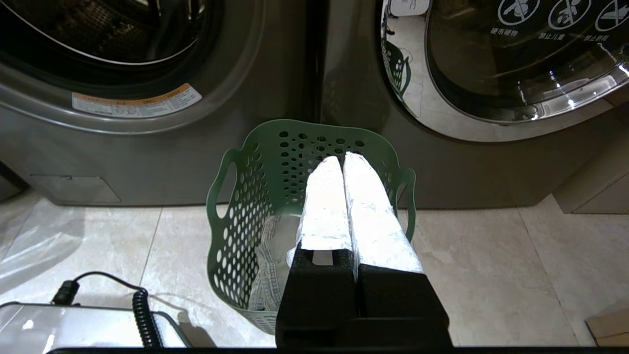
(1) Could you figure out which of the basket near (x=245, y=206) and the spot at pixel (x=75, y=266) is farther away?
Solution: the spot at pixel (x=75, y=266)
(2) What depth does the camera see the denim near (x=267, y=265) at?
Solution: 60.8 cm
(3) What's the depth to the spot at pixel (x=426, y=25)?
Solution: 47.1 cm
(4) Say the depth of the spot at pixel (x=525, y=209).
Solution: 95.6 cm
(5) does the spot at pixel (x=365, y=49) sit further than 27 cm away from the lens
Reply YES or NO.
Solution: YES
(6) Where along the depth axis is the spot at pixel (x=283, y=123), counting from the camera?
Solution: 66.7 cm
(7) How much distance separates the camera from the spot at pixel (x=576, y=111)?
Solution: 61.0 cm
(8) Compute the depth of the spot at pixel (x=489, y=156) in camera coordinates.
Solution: 74.0 cm
